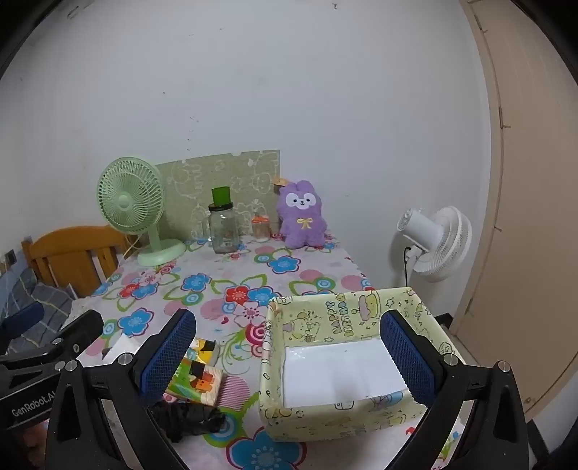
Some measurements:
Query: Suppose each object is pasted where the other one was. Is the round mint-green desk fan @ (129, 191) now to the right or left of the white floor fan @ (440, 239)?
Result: right
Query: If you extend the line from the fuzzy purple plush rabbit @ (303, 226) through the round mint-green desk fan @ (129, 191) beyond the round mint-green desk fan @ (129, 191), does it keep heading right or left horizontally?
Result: left
